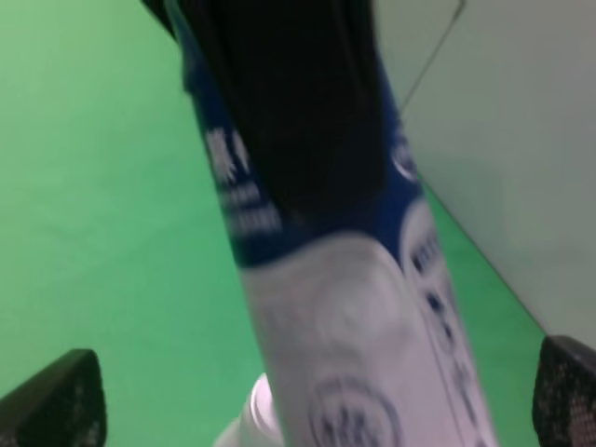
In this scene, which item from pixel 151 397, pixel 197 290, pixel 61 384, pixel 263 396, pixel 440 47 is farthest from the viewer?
pixel 440 47

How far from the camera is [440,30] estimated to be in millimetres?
519

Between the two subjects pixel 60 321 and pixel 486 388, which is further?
pixel 486 388

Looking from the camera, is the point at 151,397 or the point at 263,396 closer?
the point at 263,396

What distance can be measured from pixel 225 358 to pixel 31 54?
35.5cm

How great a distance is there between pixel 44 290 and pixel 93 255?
0.045 metres

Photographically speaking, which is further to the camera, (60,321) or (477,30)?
(477,30)

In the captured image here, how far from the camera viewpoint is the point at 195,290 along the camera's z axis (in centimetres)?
45.8

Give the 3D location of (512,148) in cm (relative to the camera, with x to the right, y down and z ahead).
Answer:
(18.4, -6.6, 49.6)

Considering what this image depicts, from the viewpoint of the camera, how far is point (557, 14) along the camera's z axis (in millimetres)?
422

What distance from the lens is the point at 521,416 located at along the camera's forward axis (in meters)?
0.490

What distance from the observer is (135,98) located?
1.855ft

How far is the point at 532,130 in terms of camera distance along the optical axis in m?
0.474

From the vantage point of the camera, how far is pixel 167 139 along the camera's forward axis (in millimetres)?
546

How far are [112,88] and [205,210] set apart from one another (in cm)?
16.7

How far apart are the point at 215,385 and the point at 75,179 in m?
0.214

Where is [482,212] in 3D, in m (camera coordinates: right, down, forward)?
(0.175, -0.011, 0.546)

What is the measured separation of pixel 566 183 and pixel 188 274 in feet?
1.031

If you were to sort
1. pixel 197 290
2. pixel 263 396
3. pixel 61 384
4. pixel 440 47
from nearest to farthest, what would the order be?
pixel 61 384, pixel 263 396, pixel 197 290, pixel 440 47

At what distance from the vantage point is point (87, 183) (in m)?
0.489

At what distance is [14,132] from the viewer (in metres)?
0.493

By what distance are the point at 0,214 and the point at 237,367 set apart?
8.62 inches

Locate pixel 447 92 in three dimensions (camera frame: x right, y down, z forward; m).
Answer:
(0.138, -0.124, 0.536)
